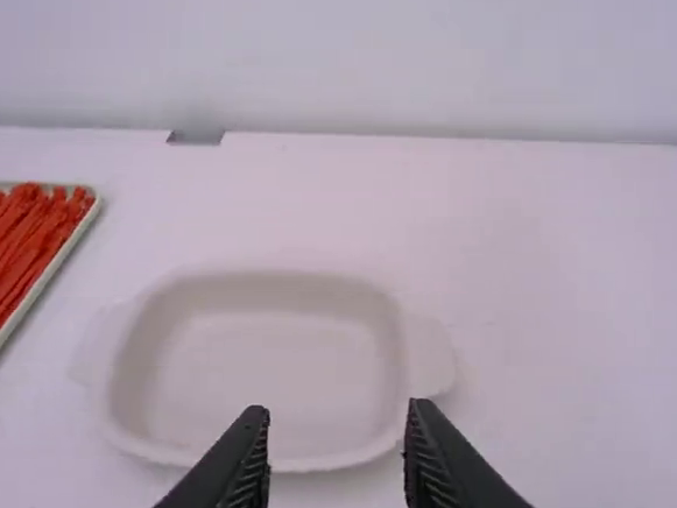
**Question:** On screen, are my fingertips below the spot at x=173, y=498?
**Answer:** no

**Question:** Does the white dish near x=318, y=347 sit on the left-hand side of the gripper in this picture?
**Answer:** yes

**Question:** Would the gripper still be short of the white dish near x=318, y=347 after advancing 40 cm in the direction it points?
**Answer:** no

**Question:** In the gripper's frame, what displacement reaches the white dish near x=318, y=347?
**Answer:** 1.5 cm left, 12.8 cm down and 19.9 cm forward

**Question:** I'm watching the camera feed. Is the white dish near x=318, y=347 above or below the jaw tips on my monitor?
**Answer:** above

